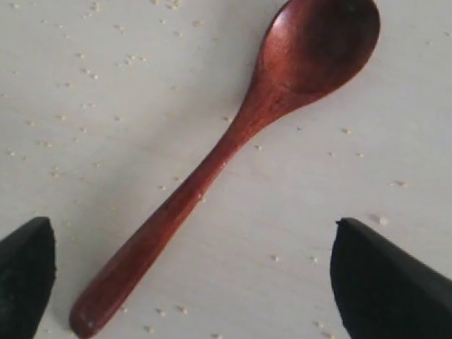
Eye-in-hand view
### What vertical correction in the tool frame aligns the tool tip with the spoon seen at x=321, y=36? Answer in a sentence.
The gripper's vertical error to the spoon seen at x=321, y=36, expressed in its own frame, is 5 centimeters up.

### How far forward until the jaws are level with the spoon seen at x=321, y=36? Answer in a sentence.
The fingertips would come level with the spoon seen at x=321, y=36 after a forward move of 7 centimeters.

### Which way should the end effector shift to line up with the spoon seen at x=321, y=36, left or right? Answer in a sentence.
In this image, the spoon seen at x=321, y=36 sits on the gripper's right.

